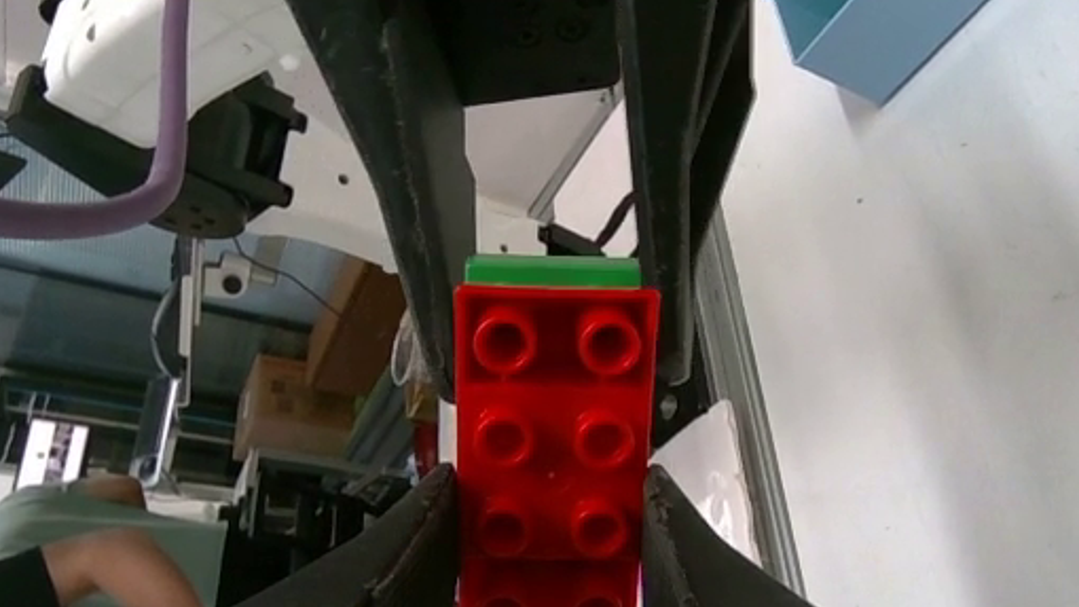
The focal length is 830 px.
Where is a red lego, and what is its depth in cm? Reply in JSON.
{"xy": [553, 358], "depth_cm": 13.0}
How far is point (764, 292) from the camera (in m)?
0.591
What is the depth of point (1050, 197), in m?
0.402
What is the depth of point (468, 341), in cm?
12.8
